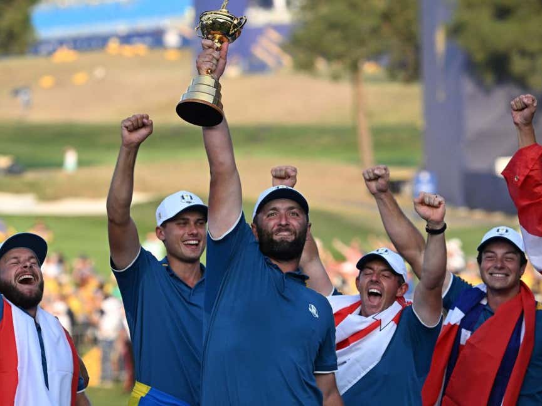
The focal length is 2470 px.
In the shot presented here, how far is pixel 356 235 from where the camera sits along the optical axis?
69193mm

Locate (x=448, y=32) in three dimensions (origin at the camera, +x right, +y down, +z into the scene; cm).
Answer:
(475, -455, 6607)

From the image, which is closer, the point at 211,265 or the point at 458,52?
the point at 211,265

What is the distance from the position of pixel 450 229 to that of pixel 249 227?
173 feet

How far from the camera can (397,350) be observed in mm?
12650

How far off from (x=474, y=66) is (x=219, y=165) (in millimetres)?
57119

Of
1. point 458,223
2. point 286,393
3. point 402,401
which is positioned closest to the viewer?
point 286,393

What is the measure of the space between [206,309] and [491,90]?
5698 cm

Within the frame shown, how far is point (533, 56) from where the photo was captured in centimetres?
6527

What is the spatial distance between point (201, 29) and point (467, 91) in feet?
188

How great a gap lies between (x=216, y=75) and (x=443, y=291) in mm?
4772

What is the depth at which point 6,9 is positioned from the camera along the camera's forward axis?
78231mm

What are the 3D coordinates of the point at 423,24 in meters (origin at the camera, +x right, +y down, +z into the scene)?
(4.39, -5.17, 71.39)

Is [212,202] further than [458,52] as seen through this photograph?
No

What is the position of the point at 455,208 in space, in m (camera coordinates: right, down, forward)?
(5.12, 0.17, 68.89)

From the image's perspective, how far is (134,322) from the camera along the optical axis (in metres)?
12.7

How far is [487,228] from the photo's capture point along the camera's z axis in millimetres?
62856

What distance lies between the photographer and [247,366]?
9.99 metres

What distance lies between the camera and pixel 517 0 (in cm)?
6508

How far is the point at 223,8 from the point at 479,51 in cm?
5407

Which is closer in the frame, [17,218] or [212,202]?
[212,202]

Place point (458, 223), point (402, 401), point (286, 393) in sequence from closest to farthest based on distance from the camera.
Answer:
point (286, 393)
point (402, 401)
point (458, 223)

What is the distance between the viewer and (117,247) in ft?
41.5
